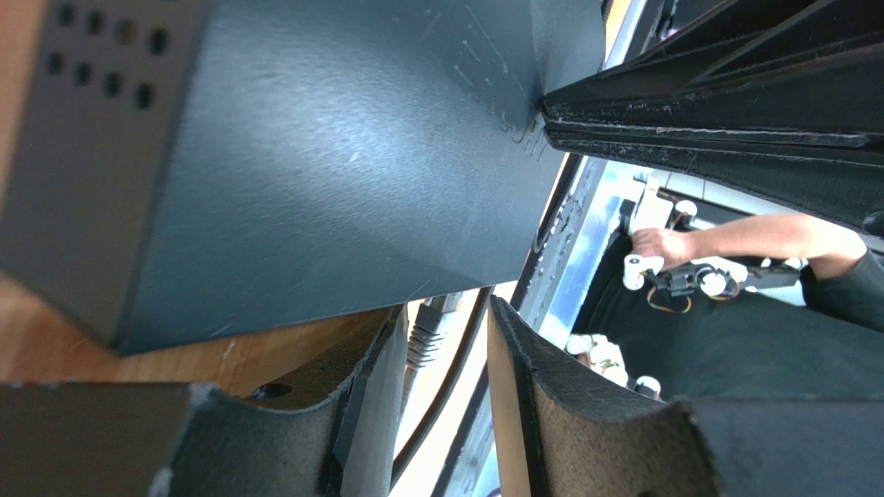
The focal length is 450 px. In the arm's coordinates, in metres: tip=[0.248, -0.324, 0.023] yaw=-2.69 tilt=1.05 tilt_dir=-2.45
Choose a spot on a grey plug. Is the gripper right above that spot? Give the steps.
Grey plug: pixel (429, 333)
Where the gripper would land: (445, 309)
Gap right in the picture ≈ -0.007 m
Gap up in the picture ≈ -0.007 m
Picture right, in the arm's axes = (cos(yaw), sin(yaw)) = (cos(-2.69), sin(-2.69)) = (-0.900, -0.436)
Picture up, in the arm's axes = (-sin(yaw), cos(yaw)) = (0.436, -0.900)
Move = gap right × picture right + gap up × picture up = -0.007 × (-0.900, -0.436) + (-0.007) × (0.436, -0.900) = (0.003, 0.009) m
New position = tip + move = (0.248, -0.324) + (0.003, 0.009) = (0.251, -0.315) m
Length of the move = √(0.003² + 0.009²) = 0.009 m
Lined up (within 0.02 m)? 0.009 < 0.02, so yes
